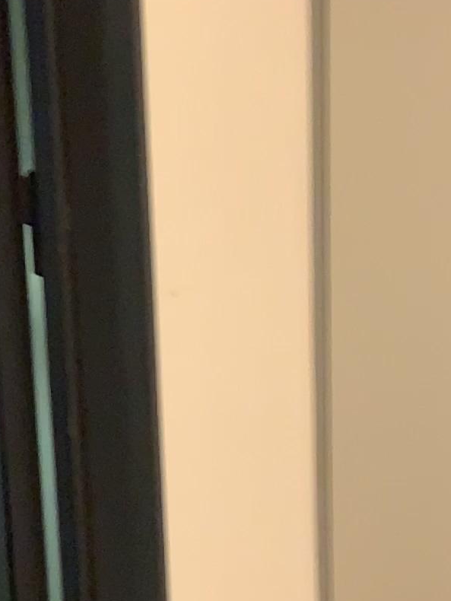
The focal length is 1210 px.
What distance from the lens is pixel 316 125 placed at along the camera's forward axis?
222cm

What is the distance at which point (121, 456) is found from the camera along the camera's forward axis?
1690 millimetres

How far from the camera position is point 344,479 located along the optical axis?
7.62ft

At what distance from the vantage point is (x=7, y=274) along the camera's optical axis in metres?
1.69

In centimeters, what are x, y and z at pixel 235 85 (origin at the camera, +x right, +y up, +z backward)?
(2, 34, -196)

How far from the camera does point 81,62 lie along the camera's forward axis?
1.59 m

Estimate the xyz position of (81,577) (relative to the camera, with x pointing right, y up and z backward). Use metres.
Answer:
(-0.21, -0.40, -1.75)

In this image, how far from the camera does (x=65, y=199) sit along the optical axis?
1.63 m

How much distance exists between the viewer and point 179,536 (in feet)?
6.11

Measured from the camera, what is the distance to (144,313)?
5.45 ft

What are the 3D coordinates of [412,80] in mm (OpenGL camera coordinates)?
(320, 378, -2133)

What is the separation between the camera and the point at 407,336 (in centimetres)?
223
